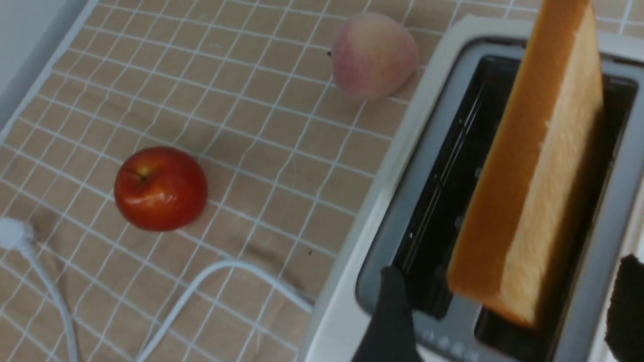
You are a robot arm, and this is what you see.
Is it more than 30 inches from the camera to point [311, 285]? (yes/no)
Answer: No
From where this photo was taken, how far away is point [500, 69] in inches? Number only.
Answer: 9.0
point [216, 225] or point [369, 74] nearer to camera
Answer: point [369, 74]
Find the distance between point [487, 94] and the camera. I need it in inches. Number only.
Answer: 9.2
